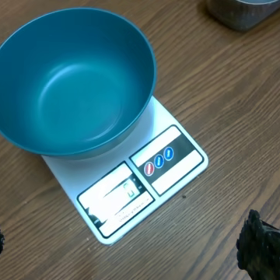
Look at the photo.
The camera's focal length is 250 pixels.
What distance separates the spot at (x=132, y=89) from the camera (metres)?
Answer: That's 0.292 m.
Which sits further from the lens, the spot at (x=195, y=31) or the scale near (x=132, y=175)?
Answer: Looks like the spot at (x=195, y=31).
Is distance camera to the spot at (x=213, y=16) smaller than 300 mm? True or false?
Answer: false
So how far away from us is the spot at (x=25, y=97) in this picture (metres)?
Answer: Roughly 0.285 m.
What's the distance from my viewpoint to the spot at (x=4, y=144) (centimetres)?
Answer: It's 32.3 cm away.
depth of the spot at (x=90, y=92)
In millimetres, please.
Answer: 303 mm.
